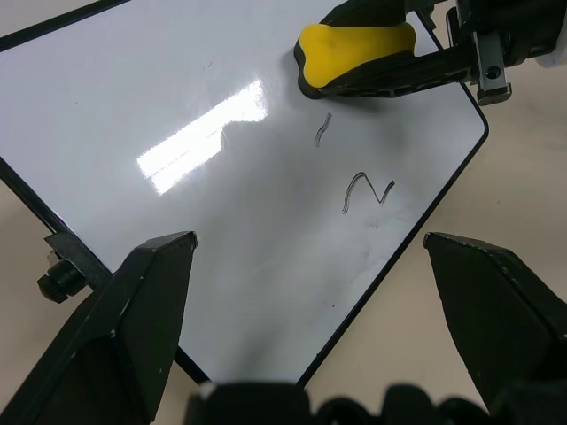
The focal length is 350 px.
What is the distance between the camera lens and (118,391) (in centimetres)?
6.3

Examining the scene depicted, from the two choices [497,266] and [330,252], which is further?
[330,252]

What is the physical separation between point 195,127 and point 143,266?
0.108m

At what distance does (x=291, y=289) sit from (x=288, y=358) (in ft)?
0.105

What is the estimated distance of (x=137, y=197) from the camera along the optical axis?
0.145 metres

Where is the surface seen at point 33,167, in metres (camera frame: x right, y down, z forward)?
(-0.093, -0.017, 0.128)

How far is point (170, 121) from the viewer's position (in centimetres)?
16.0

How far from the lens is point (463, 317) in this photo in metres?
0.083

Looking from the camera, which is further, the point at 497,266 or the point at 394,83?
the point at 394,83

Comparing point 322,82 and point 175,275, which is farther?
point 322,82

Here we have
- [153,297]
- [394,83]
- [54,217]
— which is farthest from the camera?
[394,83]

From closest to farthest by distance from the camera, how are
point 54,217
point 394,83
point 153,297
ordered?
point 153,297
point 54,217
point 394,83

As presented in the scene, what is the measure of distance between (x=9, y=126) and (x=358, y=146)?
0.544ft

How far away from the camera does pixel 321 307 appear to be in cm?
17.6

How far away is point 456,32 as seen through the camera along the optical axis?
0.579 feet

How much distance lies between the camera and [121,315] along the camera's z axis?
0.198 feet

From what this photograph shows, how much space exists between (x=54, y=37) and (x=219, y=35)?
0.075 meters

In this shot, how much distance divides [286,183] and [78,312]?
0.131 m

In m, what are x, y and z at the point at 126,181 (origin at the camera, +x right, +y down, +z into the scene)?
(-0.065, -0.013, 0.144)

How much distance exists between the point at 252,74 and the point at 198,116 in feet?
0.134

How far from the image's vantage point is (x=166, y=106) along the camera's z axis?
16.0 centimetres

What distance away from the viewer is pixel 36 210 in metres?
0.127

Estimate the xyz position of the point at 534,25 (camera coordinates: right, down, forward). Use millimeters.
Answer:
(114, -86, 156)
